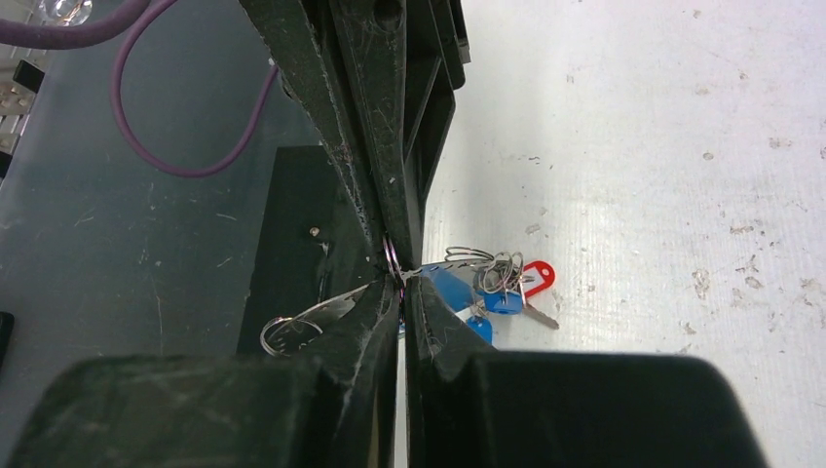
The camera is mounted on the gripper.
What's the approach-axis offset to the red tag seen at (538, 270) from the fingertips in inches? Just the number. 4.2
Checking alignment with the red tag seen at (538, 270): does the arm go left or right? right
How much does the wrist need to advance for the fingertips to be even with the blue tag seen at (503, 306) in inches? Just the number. 2.9
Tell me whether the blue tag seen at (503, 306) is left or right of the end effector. right
